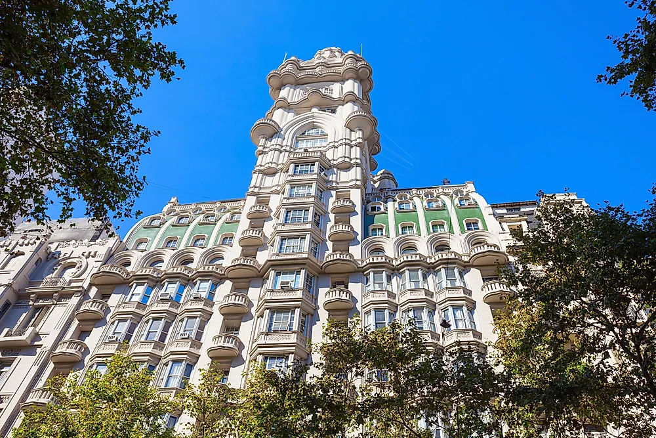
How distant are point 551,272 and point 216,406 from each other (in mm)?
15271

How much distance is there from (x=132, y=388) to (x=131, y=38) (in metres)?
14.5

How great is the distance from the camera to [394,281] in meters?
39.7

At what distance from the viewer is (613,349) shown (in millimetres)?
19438

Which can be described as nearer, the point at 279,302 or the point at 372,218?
the point at 279,302

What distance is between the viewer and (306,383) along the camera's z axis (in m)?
21.5

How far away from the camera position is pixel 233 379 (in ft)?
107

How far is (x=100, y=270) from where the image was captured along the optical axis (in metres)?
42.2

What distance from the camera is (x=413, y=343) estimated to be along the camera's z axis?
73.2 feet

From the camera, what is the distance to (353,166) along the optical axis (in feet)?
177

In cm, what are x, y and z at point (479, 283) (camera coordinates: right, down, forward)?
(1100, 466, 3834)

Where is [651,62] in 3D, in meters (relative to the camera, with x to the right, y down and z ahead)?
(9.62, -4.66, 15.73)

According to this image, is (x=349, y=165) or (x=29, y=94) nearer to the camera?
(x=29, y=94)

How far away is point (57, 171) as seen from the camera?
59.5 ft

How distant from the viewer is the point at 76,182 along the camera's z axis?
694 inches

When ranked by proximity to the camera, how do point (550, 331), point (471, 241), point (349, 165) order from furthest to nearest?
point (349, 165), point (471, 241), point (550, 331)

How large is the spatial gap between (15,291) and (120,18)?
108 feet

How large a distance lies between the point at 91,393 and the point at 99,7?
15.7m

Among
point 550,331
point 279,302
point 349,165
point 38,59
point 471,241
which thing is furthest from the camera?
point 349,165

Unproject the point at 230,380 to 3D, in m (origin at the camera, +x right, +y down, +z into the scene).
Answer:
(-6.02, 9.97, 32.69)

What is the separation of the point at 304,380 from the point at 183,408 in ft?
18.0

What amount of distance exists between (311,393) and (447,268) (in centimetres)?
2149

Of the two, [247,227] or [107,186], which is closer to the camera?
[107,186]
